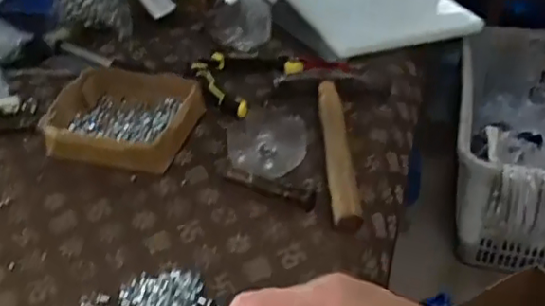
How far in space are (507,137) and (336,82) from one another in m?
0.94

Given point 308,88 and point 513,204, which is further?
point 513,204

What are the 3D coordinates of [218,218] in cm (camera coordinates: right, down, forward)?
(-4.8, 5.8, 54.5)

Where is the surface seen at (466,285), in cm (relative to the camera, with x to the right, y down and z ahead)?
(45.2, 30.9, 142.4)

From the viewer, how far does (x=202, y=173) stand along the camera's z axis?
0.59 metres

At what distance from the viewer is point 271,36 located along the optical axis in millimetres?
771

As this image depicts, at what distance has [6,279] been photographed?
0.49 metres

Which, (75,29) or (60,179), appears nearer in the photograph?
(60,179)

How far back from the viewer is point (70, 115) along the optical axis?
634mm

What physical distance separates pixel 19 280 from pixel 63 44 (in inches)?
14.06

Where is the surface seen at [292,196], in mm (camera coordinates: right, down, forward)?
(18, 39, 545)

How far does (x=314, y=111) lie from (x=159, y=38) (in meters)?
0.29

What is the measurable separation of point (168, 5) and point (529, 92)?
4.022ft

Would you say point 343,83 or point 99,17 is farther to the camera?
point 99,17

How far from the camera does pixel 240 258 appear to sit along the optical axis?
50.1 centimetres

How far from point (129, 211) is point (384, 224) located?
233mm

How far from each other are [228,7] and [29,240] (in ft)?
1.24

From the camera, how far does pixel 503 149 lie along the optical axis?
149.5cm

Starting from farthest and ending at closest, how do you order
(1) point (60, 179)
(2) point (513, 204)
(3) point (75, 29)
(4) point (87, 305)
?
(2) point (513, 204) → (3) point (75, 29) → (1) point (60, 179) → (4) point (87, 305)

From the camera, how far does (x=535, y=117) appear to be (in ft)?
5.51

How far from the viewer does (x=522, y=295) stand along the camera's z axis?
3.115 ft

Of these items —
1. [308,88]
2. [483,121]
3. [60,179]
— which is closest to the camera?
[60,179]

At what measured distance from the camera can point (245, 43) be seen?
2.603ft
